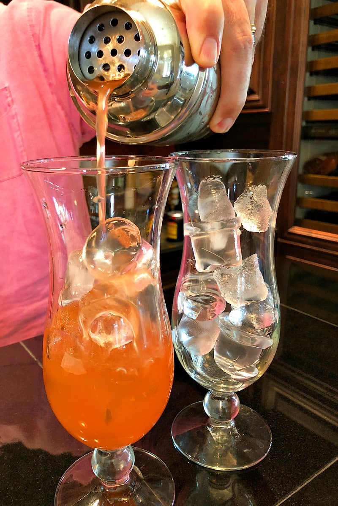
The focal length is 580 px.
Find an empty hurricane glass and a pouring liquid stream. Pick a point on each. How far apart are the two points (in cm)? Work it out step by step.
Empty hurricane glass: at (227, 299), depth: about 34.4 cm
Pouring liquid stream: at (101, 138), depth: about 31.9 cm
Difference in the image plane: about 11.5 cm
Depth difference = 34.4 - 31.9 = 2.5 cm
Total distance = sqrt(difference in the image plane^2 + depth difference^2) = sqrt(11.5^2 + 2.5^2) = 11.8 cm
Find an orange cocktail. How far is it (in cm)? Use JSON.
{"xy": [109, 368], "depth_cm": 29.8}
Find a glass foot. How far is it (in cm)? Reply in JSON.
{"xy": [221, 439], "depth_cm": 37.7}
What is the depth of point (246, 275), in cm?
34.3
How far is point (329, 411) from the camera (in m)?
0.39
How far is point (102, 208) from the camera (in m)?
0.30
